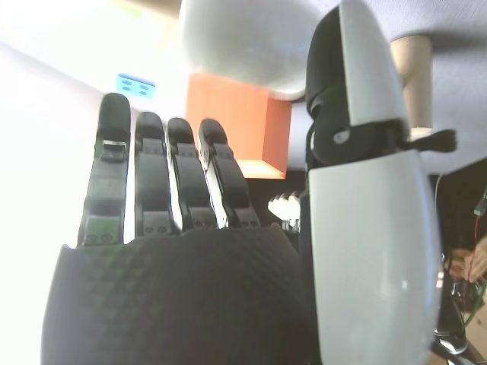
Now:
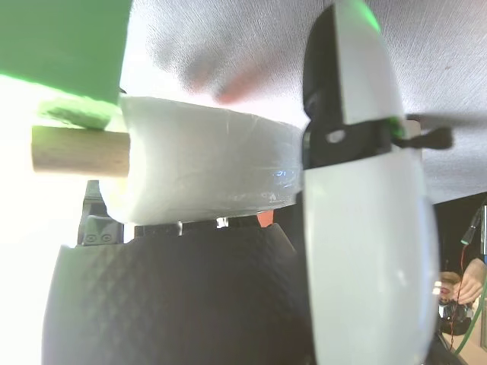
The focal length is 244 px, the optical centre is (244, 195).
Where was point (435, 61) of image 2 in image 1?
out of view
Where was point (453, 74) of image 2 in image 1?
out of view
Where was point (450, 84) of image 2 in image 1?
out of view
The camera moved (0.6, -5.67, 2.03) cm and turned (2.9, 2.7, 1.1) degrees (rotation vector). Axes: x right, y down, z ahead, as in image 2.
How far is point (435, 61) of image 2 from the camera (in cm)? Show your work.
Same point in image 1: out of view, so can't triangulate
Depth by eye: about 11.1 cm
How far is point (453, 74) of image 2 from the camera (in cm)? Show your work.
Same point in image 1: out of view, so can't triangulate
Depth by eye: about 11.7 cm
